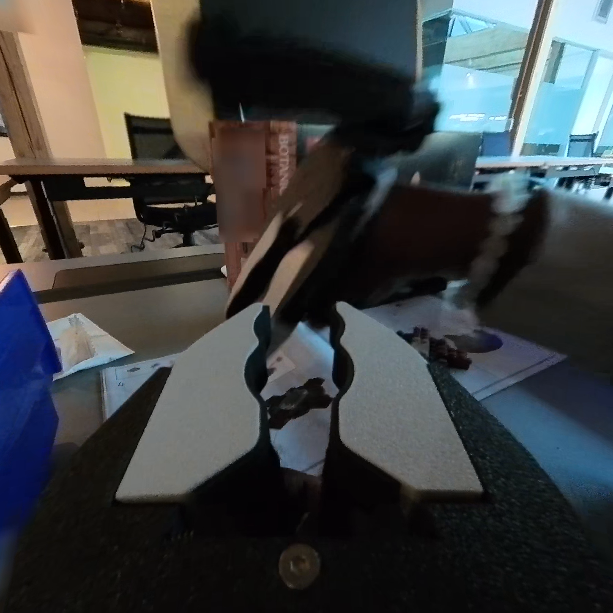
The white sheet @ [509, 363] vs the surface at [252, 348]: is the first one nearer the camera?
Answer: no
the surface at [608, 11] or the surface at [600, 242] nearer to camera
Answer: The surface at [600, 242] is nearer.
Let me know whether the surface at [434, 525] is farther from the camera than 30 millimetres.
Answer: yes
Say which is nearer to the lens: the surface at [314, 529] or the surface at [490, 41].
Answer: The surface at [314, 529] is closer.
How far into the scene is the surface at [346, 90], counting from the camera (millimeters)? A rough figure will do.
Answer: 159 millimetres from the camera.
The surface at [600, 242] from the white sheet @ [509, 363], distance (millimeters)? A rough figure will do.
Answer: Estimated: 174 millimetres.
